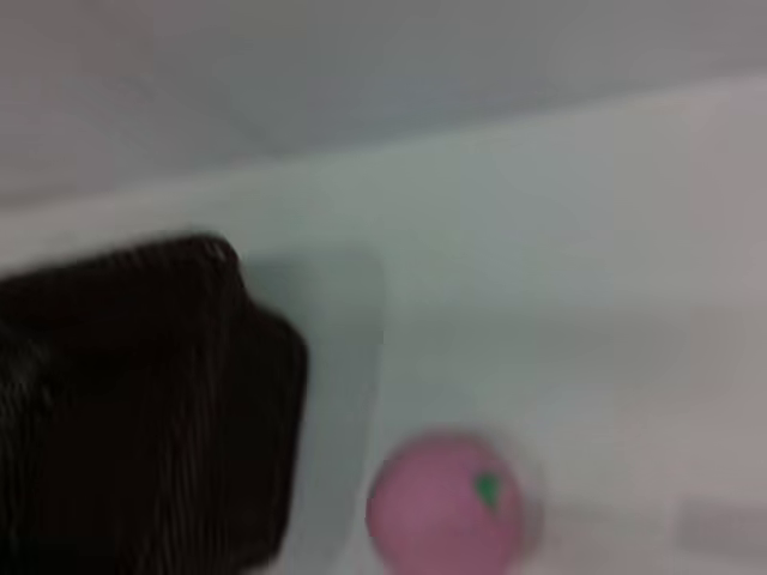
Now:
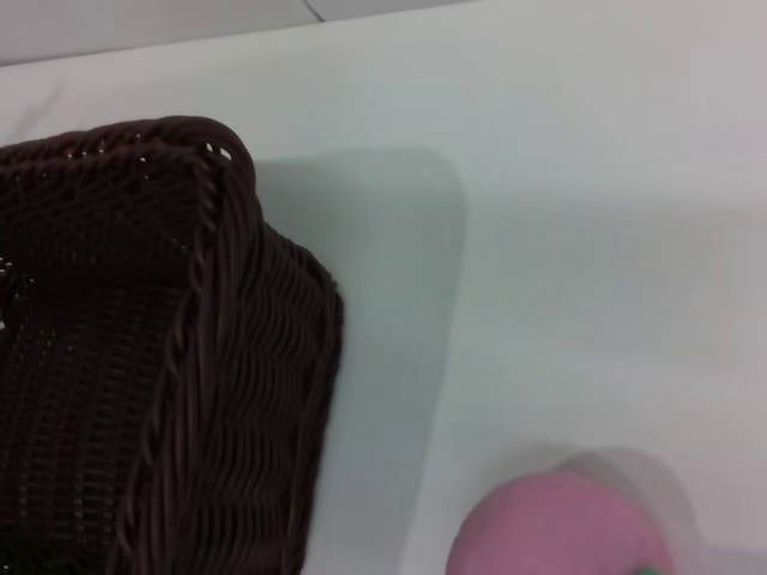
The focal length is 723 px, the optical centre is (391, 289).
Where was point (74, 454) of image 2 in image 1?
[112, 497]
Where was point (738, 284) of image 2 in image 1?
[575, 312]
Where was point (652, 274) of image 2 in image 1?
[521, 312]
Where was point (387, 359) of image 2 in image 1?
[348, 393]
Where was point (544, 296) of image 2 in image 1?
[453, 334]
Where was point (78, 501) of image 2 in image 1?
[116, 532]
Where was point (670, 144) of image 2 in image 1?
[529, 223]
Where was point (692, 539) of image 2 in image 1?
[554, 486]
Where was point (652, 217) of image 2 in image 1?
[520, 273]
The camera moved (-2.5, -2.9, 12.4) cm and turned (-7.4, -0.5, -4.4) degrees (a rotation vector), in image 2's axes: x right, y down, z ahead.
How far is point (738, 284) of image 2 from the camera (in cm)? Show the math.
Same point in image 1: (575, 312)
Lens distortion: small
Without the rotation = (575, 312) rotated by (7.4, 0.5, 4.4) degrees = (584, 233)
Disparity in x = 584 − 738 = -154 px
Pixels from centre = 584 − 391 = 193 px
Depth = (focal length × move right − pixels from centre × move ahead) ÷ disparity = (723 × (-2.5) − 193 × 12.4) ÷ (-154) = (-1807.5 − 2393.2) ÷ (-154) = -4200.7 ÷ (-154) = 27.3 cm
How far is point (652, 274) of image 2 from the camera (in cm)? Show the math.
Same point in image 1: (521, 312)
Lens distortion: small
Without the rotation = (521, 312) rotated by (7.4, 0.5, 4.4) degrees = (529, 229)
Disparity in x = 529 − 652 = -123 px
Pixels from centre = 529 − 391 = 138 px
Depth = (focal length × move right − pixels from centre × move ahead) ÷ disparity = (723 × (-2.5) − 138 × 12.4) ÷ (-123) = (-1807.5 − 1711.2) ÷ (-123) = -3518.7 ÷ (-123) = 28.6 cm
